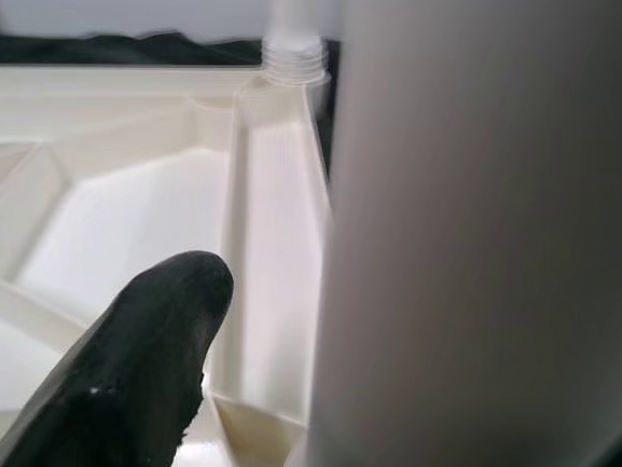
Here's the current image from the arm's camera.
Depth estimate for the spot at (14, 178), please. Answer: 10.6 inches or so.
Estimate the distance from the camera to the spot at (191, 256). Answer: I'd say 3.6 inches.
Need depth of the spot at (18, 176) from the camera. Answer: It's about 10.6 inches away.
Which object lies further away from the lens, the spot at (304, 12) or the spot at (210, 330)? Answer: Probably the spot at (304, 12).
